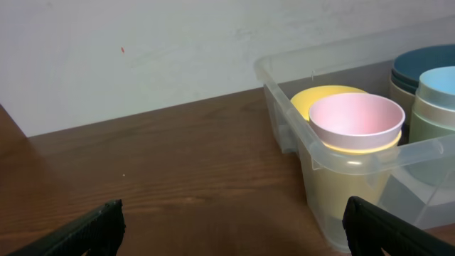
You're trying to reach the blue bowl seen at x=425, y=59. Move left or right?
right
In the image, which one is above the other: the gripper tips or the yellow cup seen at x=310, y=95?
the yellow cup seen at x=310, y=95
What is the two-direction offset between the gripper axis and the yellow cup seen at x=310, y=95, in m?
right 0.137 meters / down 0.050 meters
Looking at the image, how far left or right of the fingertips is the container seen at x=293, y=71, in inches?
right 4.2 inches
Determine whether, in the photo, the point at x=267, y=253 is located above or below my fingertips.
below
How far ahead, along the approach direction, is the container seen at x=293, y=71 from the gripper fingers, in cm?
31.4 centimeters
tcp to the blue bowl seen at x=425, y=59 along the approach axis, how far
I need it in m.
0.296 meters
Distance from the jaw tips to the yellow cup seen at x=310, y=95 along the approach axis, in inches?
12.0 inches
